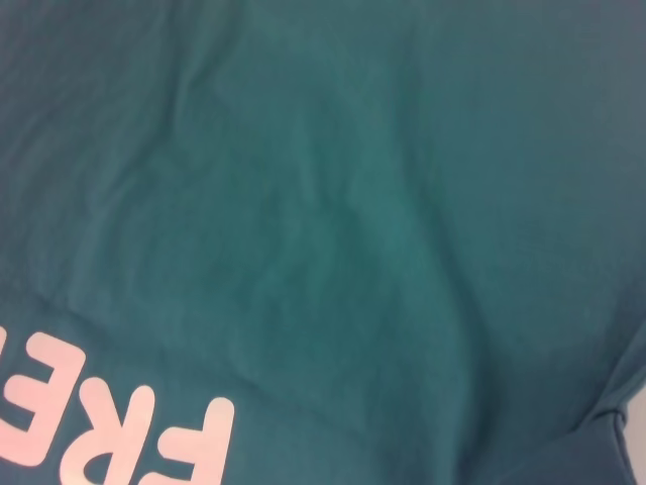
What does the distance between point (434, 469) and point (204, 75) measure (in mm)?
229

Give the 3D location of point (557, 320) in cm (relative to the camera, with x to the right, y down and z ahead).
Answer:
(9.8, 3.2, 26.3)

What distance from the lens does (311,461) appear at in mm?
250

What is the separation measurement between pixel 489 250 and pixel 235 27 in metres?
0.19

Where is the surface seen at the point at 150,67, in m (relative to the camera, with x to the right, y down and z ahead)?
(-0.097, -0.098, 0.337)

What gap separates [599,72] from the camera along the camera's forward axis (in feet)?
1.02

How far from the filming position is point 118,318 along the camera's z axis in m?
0.28

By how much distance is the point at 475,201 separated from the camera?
0.945 ft

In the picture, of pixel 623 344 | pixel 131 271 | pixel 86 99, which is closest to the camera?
pixel 623 344

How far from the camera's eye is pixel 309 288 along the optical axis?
27.9 centimetres

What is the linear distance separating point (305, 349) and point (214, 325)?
0.141 feet

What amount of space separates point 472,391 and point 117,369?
15.4 cm

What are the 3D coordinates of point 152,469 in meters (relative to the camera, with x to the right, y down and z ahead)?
(-0.073, 0.092, 0.255)

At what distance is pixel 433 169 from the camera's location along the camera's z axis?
11.68 inches

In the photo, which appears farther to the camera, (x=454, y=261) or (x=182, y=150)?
(x=182, y=150)

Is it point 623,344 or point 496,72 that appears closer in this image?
point 623,344

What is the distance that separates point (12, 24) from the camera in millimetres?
358

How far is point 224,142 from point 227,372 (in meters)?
0.12

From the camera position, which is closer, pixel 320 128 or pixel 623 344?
pixel 623 344

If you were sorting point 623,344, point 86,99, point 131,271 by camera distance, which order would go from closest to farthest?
point 623,344
point 131,271
point 86,99

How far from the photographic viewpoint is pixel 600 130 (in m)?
0.30

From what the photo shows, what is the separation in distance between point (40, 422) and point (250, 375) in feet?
0.30

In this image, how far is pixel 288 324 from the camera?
0.895 feet
